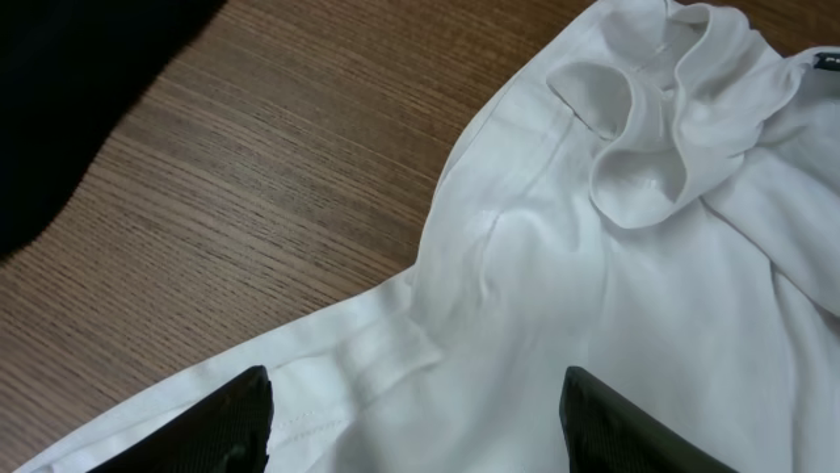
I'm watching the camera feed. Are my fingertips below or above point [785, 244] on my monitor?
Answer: Below.
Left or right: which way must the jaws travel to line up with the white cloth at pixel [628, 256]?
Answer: Right.
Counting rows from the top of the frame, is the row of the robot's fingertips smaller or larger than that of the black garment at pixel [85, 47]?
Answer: Larger.
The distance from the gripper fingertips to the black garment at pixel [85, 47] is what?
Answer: 7.0 inches.
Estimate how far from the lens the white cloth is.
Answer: 6.0 inches.
